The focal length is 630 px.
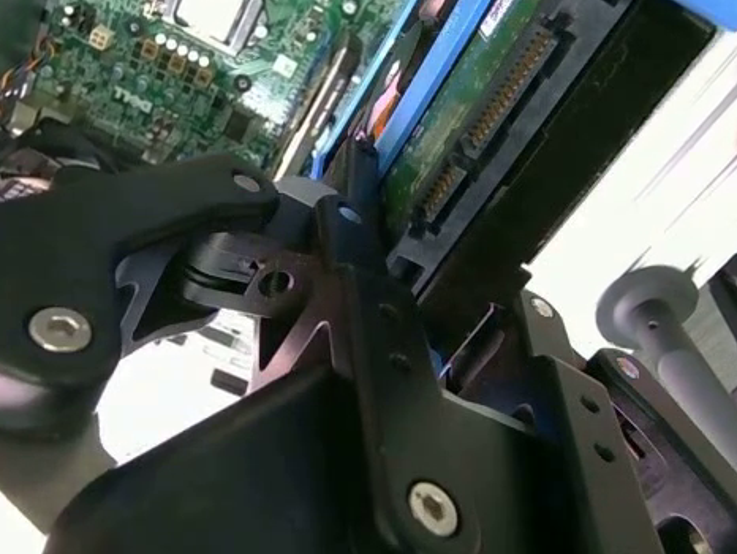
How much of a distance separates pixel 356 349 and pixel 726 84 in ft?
1.440

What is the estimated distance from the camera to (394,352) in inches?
3.38

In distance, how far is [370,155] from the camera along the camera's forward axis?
0.498ft

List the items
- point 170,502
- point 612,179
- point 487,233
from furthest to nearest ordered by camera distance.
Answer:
1. point 612,179
2. point 487,233
3. point 170,502

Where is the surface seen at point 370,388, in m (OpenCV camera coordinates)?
(0.000, 0.014, 0.077)

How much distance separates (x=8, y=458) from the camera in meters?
0.067

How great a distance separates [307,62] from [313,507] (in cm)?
36.8

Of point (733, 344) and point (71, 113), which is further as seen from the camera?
point (733, 344)

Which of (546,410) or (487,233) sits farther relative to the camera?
(487,233)

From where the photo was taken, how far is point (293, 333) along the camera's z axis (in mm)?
103

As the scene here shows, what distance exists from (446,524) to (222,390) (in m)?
0.340

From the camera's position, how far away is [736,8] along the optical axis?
9.1cm

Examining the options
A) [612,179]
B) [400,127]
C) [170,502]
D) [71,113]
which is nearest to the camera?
[170,502]

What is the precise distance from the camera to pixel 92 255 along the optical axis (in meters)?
0.080

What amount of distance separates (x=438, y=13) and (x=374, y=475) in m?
0.131

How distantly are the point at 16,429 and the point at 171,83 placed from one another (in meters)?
0.378

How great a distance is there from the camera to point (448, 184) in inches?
4.69

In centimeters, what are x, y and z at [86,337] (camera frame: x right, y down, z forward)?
(-3.2, 0.7, 7.0)

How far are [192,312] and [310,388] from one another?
0.114 ft

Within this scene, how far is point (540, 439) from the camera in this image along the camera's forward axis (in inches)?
3.69

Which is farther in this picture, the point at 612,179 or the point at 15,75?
the point at 612,179

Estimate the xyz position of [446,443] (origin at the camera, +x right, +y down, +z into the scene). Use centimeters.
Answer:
(0.9, 2.0, 7.6)

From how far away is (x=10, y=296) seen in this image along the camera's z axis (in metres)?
0.070
